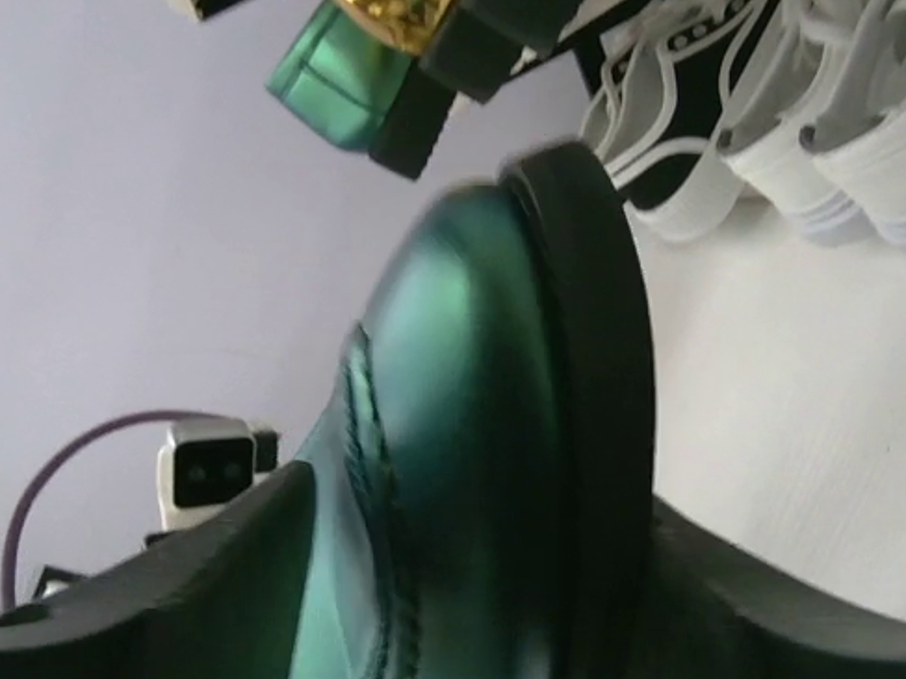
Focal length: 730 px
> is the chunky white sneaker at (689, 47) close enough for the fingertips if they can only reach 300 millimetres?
nope
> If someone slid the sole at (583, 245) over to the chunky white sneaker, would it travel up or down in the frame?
up
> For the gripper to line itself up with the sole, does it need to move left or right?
right
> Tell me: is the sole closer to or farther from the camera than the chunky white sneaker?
closer
